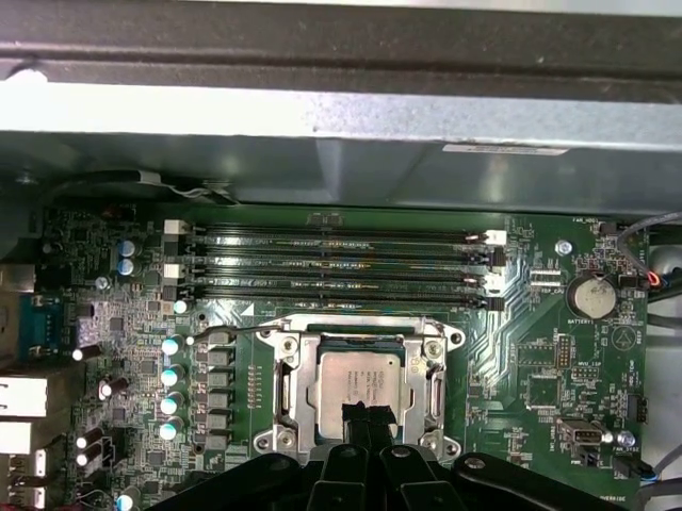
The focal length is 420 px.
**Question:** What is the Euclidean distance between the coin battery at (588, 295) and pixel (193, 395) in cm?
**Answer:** It comes to 20.0 cm.

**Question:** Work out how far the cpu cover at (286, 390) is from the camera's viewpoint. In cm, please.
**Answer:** 20.5 cm, roughly.

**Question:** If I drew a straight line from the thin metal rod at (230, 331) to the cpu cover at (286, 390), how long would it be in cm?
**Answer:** Around 3.9 cm.

